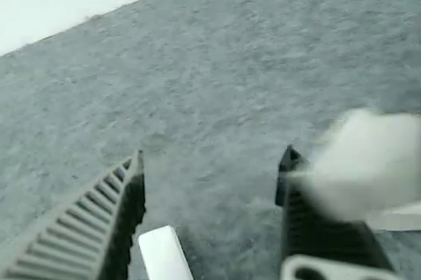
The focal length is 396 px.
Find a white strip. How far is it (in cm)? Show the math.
Pixel: (167, 264)
Edge pixels: (147, 276), (187, 262)
Size in pixels = sqrt((187 - 147)^2 + (276 - 262)^2) = 42 px
True size: about 2.1 cm
Distance = focal length * true size / size in pixels = 396 * 2.1 / 42 = 19.8 cm
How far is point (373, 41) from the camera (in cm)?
35.4
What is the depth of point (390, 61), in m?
0.331
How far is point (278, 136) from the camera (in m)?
0.291
